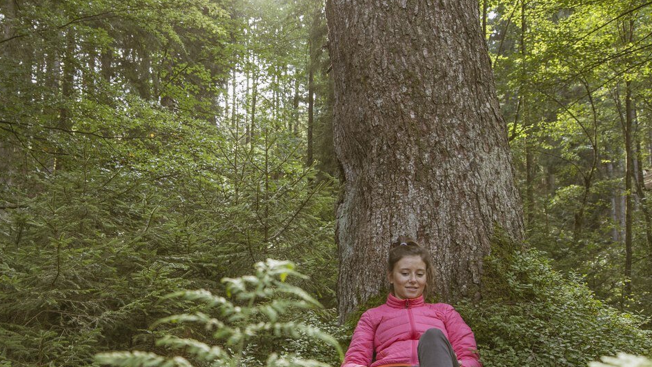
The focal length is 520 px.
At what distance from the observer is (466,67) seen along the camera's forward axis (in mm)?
5396

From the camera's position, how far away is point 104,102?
8.26m

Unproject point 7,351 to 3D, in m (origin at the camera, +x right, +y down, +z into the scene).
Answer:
(-3.41, 1.81, 4.84)

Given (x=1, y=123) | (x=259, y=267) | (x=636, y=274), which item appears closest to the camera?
(x=259, y=267)

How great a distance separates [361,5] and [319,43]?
799cm

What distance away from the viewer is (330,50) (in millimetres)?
5792

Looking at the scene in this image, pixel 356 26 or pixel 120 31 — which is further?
pixel 120 31

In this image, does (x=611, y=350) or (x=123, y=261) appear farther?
(x=123, y=261)

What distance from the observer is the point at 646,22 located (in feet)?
66.3

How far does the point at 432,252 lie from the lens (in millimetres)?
4892

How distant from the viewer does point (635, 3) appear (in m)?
14.0

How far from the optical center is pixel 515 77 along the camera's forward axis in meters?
13.0

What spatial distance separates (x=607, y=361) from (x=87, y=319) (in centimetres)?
494

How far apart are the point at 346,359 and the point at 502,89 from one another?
1100cm

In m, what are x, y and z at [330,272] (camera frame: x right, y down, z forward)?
(-0.01, 1.25, 7.39)

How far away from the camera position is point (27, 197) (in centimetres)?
628

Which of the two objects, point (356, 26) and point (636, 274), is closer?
point (356, 26)

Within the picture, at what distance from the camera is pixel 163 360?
1680 millimetres

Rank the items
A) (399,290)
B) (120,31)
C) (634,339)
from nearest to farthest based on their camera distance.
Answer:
(399,290)
(634,339)
(120,31)

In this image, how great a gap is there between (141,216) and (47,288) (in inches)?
73.4

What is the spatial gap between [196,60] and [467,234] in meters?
13.2

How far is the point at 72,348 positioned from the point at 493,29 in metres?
16.2

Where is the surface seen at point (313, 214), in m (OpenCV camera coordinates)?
(-0.24, 0.46, 7.44)
